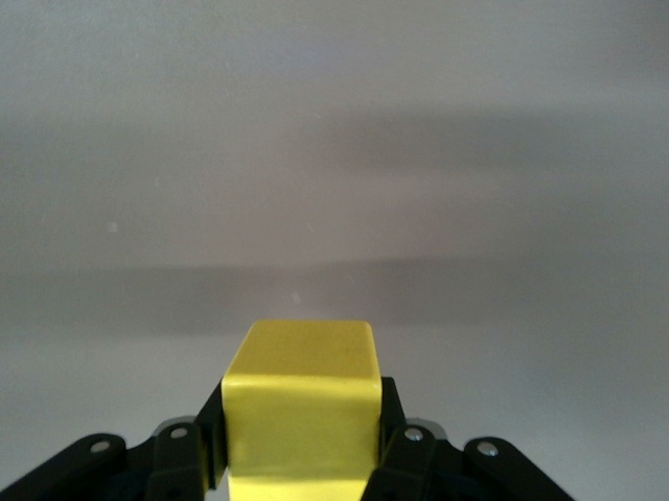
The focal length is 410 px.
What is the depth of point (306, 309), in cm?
28.4
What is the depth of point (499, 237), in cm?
26.8
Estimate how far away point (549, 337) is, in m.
0.307
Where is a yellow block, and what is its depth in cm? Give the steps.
Position in the image: (300, 383)
Endpoints: (225, 410), (379, 410)
Size in the image = 379 - 225 = 154 px
Real size ≈ 4.9 cm
Distance = focal length * real size / size in the image = 410 * 4.9 / 154 = 13.0 cm
